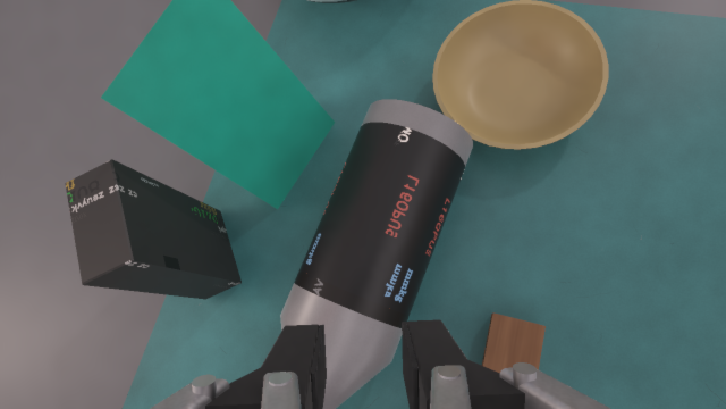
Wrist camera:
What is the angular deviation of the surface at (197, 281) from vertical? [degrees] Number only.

0

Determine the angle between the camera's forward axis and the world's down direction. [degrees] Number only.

20

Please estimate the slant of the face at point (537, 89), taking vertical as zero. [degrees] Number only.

90

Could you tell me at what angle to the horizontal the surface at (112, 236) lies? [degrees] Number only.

0

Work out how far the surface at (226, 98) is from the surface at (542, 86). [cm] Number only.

20.7

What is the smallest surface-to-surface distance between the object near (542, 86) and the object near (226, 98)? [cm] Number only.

7.9

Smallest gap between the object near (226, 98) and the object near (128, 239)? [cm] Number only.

2.6

